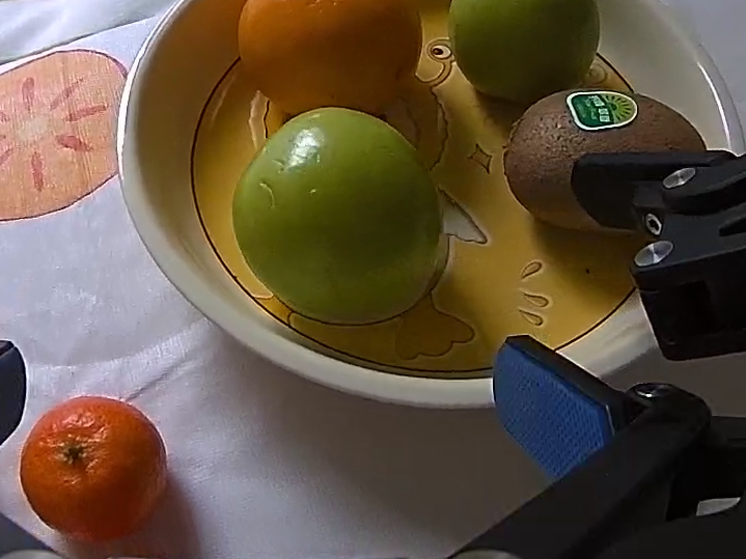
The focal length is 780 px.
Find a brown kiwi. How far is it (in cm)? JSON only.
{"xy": [545, 139], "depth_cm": 21.3}
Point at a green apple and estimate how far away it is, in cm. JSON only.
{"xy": [337, 204], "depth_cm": 19.1}
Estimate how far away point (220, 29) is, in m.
0.278
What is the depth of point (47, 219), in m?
0.260
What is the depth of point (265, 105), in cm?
27.4
